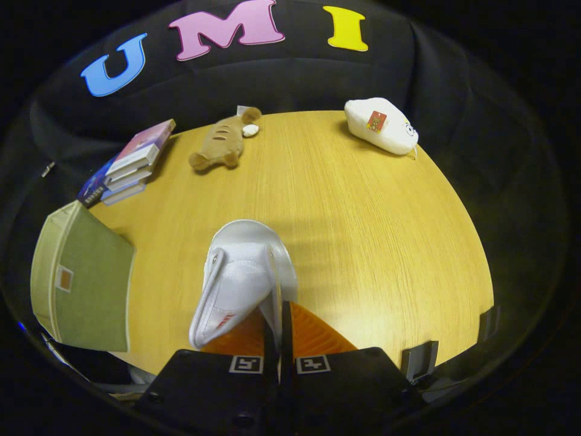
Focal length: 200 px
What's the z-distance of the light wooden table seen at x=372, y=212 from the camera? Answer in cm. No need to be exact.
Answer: Approx. 33 cm
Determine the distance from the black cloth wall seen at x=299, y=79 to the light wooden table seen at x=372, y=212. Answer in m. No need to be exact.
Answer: Approx. 0.59 m
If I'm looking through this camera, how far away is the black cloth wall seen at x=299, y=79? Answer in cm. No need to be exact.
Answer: Approx. 53 cm
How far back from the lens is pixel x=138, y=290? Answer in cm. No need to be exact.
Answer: Approx. 26 cm
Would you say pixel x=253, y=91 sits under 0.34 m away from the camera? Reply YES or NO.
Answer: NO
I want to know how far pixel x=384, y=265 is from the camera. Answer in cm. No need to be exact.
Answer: Approx. 27 cm
